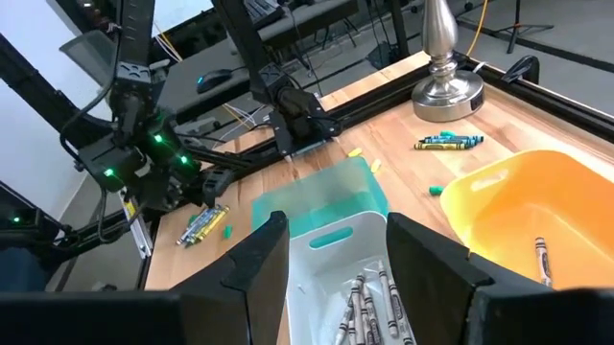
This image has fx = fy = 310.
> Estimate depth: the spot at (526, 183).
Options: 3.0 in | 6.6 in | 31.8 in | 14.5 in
14.5 in
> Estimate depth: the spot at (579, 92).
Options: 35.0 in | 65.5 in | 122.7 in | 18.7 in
65.5 in
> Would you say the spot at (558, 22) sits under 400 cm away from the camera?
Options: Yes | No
Yes
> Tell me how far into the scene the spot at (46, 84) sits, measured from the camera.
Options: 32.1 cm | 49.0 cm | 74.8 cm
49.0 cm
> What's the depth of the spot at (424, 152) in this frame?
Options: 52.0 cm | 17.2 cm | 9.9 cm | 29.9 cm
52.0 cm
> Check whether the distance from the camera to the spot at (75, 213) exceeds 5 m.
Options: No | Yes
No
